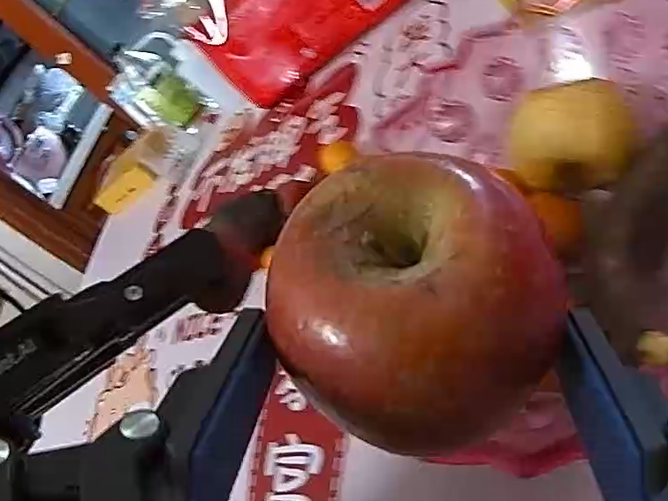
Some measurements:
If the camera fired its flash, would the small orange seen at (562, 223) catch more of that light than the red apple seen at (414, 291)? no
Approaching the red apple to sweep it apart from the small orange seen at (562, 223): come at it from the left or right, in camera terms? right
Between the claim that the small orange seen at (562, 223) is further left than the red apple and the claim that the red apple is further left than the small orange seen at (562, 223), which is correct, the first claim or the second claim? the second claim
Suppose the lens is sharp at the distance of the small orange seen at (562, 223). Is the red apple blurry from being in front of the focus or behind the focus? in front of the focus
